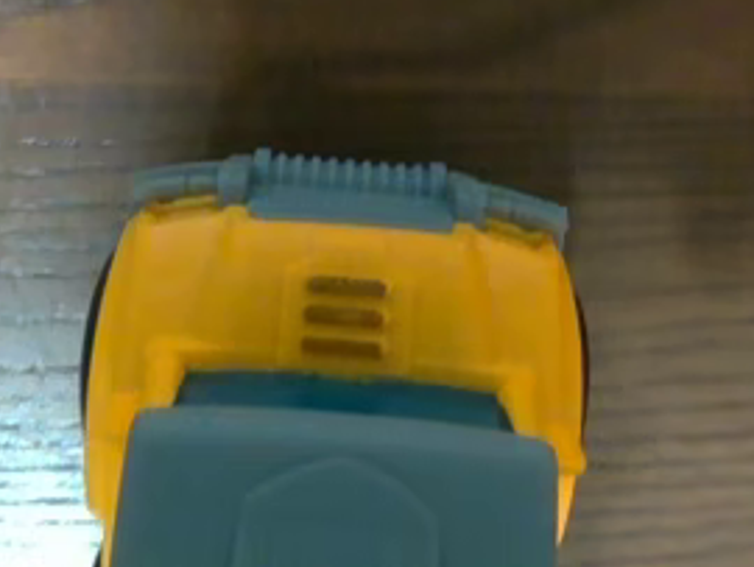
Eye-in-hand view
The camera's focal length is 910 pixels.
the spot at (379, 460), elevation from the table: 6.3 centimeters
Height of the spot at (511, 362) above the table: 4.5 centimeters
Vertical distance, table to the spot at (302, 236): 4.1 centimeters
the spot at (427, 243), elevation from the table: 4.1 centimeters
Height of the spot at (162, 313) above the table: 4.3 centimeters
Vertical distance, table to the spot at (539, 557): 6.4 centimeters
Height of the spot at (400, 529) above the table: 6.5 centimeters
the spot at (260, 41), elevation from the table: 0.0 centimeters
